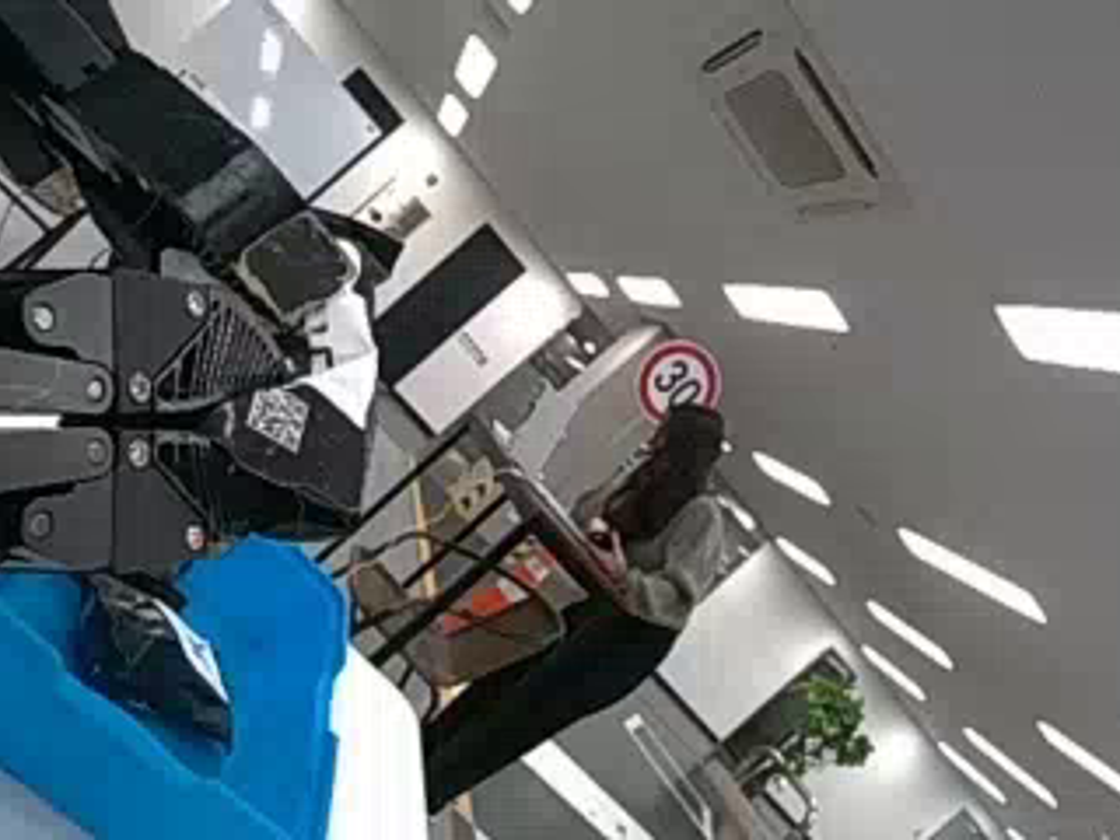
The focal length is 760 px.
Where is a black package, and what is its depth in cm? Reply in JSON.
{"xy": [145, 656], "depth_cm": 44.1}
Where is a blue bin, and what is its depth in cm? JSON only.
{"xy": [141, 778], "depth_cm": 35.4}
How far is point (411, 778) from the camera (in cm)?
70.3
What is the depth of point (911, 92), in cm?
243.4
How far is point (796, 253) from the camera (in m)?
3.722
